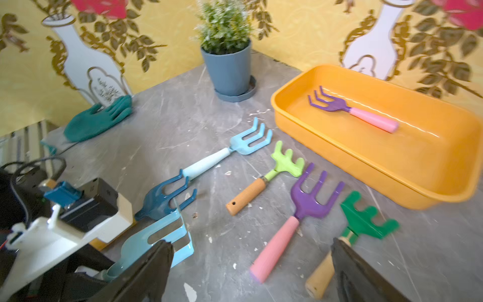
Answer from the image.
Is the hand rake at [361, 225] right of the gripper or left of it?
Options: left | right
=> right
How far is it from the fingertips to the pink handle at [264, 264]?
Options: 27.7 centimeters | 17.7 centimeters
=> 17.7 centimeters
From the camera, how far is the hand rake at [361, 225]?
Options: 15.0 centimeters | 27.4 centimeters | 49.8 centimeters
=> 27.4 centimeters
